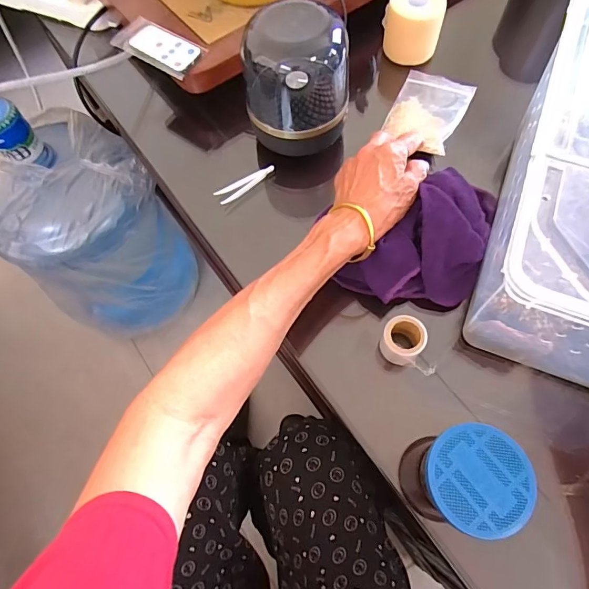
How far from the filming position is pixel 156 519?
216 millimetres

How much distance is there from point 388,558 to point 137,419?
263 mm

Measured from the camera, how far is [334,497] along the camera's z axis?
0.36 meters

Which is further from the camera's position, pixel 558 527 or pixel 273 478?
pixel 558 527

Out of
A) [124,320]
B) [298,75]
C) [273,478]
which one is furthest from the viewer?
[124,320]

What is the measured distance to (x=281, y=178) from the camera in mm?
481

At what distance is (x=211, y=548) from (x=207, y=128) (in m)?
0.48

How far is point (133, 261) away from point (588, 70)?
0.66 m

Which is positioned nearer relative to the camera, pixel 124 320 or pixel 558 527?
pixel 558 527

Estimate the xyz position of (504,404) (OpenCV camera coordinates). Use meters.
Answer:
(0.268, 0.140, 0.531)

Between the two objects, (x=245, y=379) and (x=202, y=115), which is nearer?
(x=245, y=379)

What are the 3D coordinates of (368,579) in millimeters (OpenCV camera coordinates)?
(62, 240, 350)

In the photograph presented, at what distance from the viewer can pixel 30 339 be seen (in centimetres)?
91.6

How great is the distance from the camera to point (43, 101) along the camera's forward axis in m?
0.81

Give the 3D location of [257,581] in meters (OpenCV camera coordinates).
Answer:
(-0.038, 0.299, 0.433)

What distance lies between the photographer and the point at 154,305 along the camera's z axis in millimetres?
846

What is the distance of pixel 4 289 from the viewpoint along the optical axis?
0.90 meters

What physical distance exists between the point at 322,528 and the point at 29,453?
799 millimetres

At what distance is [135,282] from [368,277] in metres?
0.53

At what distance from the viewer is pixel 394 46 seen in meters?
0.52

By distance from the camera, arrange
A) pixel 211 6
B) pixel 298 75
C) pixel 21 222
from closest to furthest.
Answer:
1. pixel 298 75
2. pixel 211 6
3. pixel 21 222

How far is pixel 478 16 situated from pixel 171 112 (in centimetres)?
58.0

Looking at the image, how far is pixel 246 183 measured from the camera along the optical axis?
45.6 centimetres
